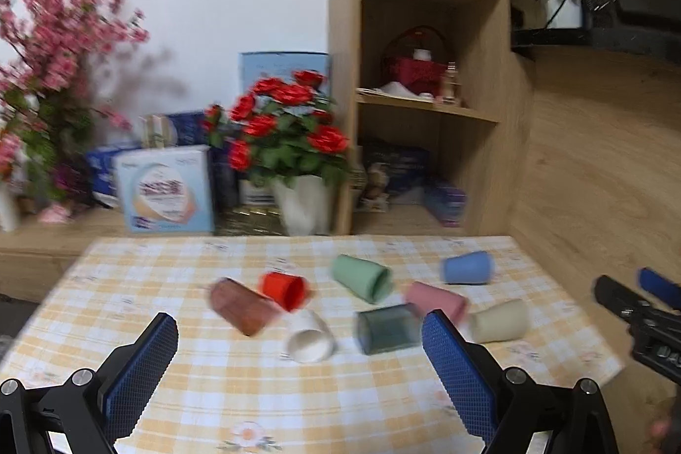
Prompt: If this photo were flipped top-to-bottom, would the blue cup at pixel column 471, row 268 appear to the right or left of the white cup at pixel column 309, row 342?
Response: Right.

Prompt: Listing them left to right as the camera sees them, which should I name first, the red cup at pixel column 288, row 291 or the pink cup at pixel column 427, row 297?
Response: The red cup.

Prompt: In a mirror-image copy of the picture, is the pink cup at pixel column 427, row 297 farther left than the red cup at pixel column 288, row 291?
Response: Yes.

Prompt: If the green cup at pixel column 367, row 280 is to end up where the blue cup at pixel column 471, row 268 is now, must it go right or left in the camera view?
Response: Right.

